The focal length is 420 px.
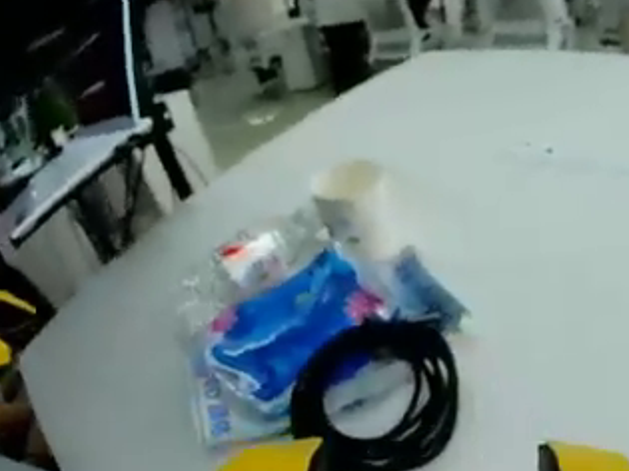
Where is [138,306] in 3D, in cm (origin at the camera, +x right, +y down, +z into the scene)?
(-21.5, 8.1, 47.2)

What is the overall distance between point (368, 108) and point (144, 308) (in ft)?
1.787

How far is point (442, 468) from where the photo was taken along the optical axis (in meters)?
0.210

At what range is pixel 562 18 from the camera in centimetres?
208.1

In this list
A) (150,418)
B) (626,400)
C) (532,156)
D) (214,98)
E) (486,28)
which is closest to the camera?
(626,400)

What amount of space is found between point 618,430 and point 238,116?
13.772 feet

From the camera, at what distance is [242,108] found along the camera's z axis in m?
4.263

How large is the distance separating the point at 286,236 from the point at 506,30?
2552mm

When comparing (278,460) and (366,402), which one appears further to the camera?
(366,402)

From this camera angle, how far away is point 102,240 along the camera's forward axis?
160.6cm

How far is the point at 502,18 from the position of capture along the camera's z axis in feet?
7.348

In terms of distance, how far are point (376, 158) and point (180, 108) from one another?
61.95 inches

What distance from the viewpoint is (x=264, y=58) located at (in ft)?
13.893

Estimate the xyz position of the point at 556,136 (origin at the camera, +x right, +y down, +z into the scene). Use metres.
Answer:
(0.313, -0.136, 0.482)

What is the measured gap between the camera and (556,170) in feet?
1.363

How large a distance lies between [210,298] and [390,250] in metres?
0.169

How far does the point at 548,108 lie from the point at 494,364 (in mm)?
486

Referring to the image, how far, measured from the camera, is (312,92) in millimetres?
3903

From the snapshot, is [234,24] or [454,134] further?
[234,24]

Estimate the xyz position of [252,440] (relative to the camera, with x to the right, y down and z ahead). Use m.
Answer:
(-0.050, 0.141, 0.272)

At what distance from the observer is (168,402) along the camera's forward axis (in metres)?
0.330

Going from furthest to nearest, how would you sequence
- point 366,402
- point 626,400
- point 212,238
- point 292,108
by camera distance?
point 292,108, point 212,238, point 366,402, point 626,400

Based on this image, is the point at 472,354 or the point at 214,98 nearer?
the point at 472,354
